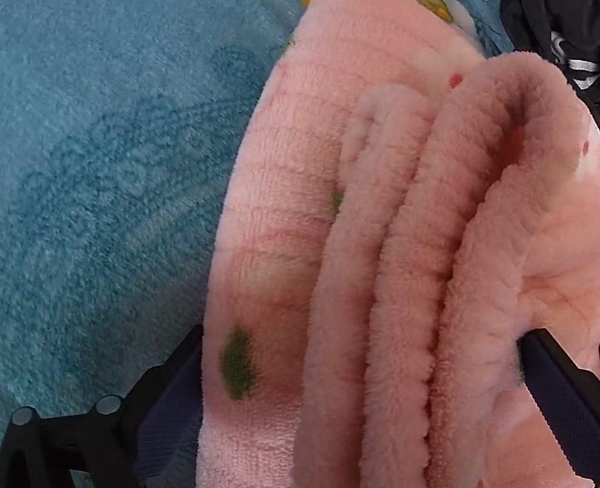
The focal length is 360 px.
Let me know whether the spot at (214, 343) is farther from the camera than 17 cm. no
